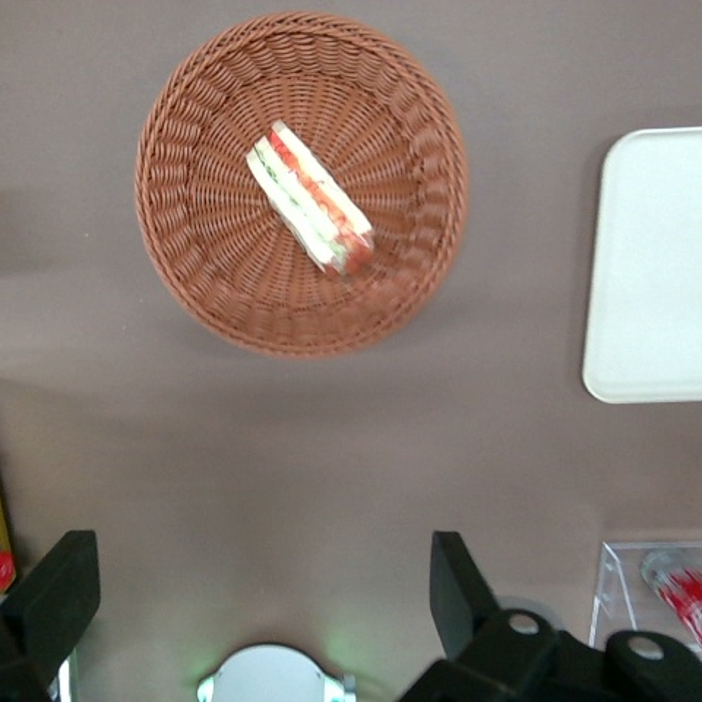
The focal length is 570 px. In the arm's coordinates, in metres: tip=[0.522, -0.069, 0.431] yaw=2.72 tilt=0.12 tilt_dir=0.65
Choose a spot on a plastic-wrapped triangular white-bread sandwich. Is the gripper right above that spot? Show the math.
Plastic-wrapped triangular white-bread sandwich: at (315, 208)
Going straight down, the gripper lands at: (320, 298)
Gap right in the image ≈ 0.001 m
Gap up in the image ≈ 0.089 m
Image right, in the arm's axes = (cos(yaw), sin(yaw)) = (cos(2.72), sin(2.72)) = (-0.912, 0.409)
Image up, in the arm's axes = (-sin(yaw), cos(yaw)) = (-0.409, -0.912)
Move = gap right · image right + gap up · image up = 0.001 · (-0.912, 0.409) + 0.089 · (-0.409, -0.912) = (-0.037, -0.081) m
New position = tip + move = (0.522, -0.069) + (-0.037, -0.081) = (0.485, -0.150) m
Length of the move = √((-0.037)² + (-0.081)²) = 0.089 m
Lined up (within 0.02 m)? 0.089 ≥ 0.02, so no
